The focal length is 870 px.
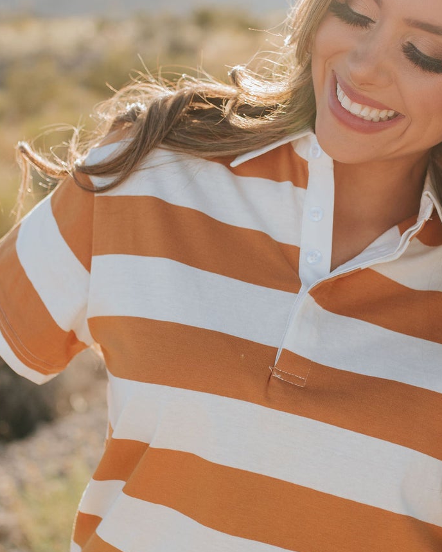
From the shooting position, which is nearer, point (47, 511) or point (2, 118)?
point (47, 511)

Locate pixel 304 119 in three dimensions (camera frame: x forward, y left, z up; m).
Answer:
(1.71, -0.16, 0.31)

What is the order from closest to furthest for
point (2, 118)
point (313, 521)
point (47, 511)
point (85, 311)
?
point (313, 521) < point (85, 311) < point (47, 511) < point (2, 118)

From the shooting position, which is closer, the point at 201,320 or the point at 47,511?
the point at 201,320

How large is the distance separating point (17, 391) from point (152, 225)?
3.88 metres

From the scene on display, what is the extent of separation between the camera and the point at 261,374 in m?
1.38

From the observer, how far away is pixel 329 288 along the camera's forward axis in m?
1.48

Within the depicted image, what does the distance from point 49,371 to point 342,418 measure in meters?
0.60

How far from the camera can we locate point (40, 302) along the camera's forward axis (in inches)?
62.2

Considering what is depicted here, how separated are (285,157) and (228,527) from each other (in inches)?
27.2

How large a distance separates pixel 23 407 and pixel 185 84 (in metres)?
3.69

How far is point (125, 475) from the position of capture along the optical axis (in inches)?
58.8

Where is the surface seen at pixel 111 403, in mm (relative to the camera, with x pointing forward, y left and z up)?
(1531, 188, -220)

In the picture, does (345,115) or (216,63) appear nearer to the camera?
(345,115)

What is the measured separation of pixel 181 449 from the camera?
1.38 m

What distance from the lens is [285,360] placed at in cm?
139

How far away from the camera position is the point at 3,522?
4180 mm

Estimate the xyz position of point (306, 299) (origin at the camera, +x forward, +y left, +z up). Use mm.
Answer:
(1449, -143, -39)

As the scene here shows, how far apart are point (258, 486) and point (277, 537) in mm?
84

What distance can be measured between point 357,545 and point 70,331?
0.65 meters

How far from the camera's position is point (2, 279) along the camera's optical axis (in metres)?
1.60

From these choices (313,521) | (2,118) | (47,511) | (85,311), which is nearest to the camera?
(313,521)

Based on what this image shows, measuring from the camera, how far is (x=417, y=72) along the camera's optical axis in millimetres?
1523
